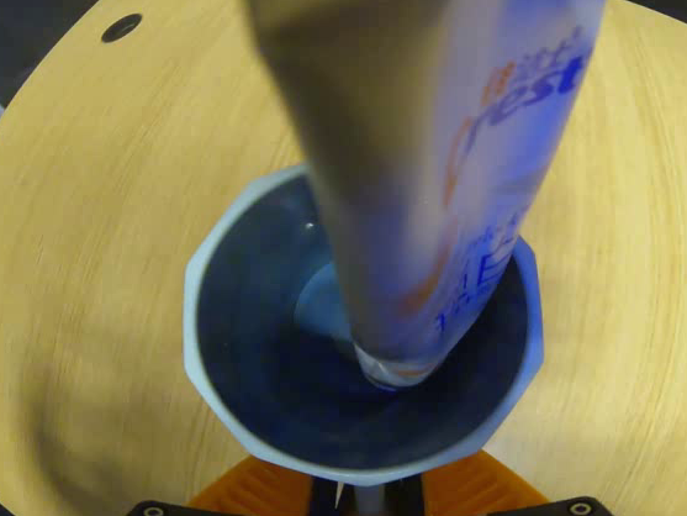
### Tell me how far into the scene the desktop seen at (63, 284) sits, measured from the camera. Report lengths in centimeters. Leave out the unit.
24.9

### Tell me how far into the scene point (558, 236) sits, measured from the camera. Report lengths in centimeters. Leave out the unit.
21.3

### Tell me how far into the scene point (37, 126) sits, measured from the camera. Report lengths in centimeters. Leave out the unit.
30.3

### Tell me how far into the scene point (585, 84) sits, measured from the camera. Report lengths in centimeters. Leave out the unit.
23.8

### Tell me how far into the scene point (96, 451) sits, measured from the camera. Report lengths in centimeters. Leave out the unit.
21.4

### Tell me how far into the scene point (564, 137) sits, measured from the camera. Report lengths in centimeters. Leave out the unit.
22.9

